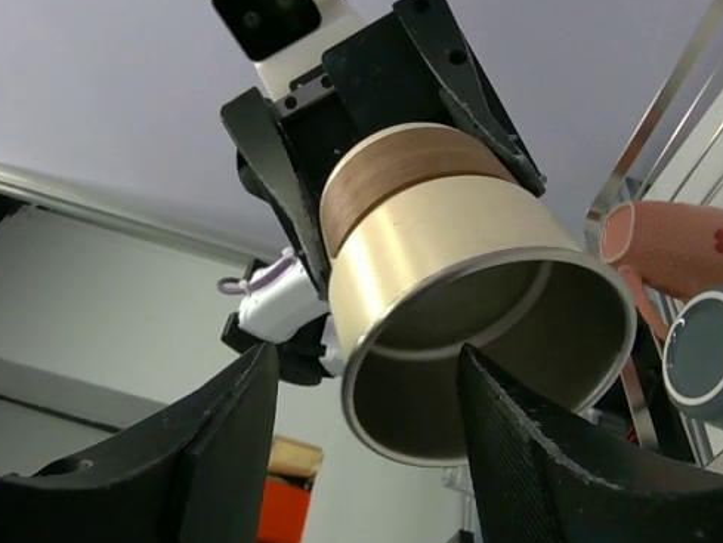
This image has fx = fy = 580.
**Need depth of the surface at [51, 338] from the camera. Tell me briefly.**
The surface at [51, 338] is at a depth of 245.6 centimeters.

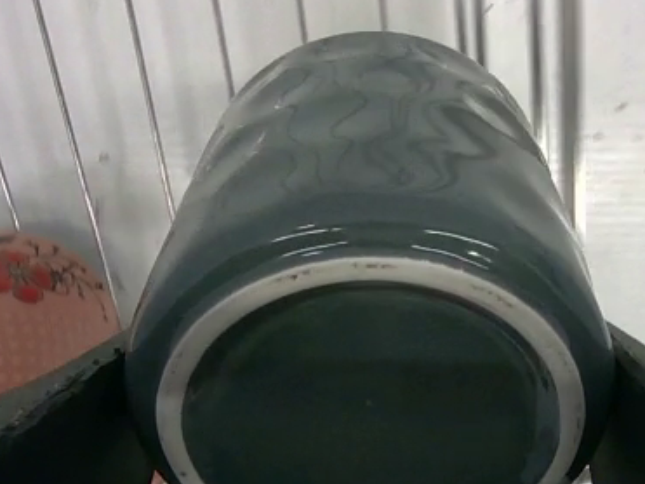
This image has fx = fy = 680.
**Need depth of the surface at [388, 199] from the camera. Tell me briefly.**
The surface at [388, 199] is at a depth of 9.9 centimeters.

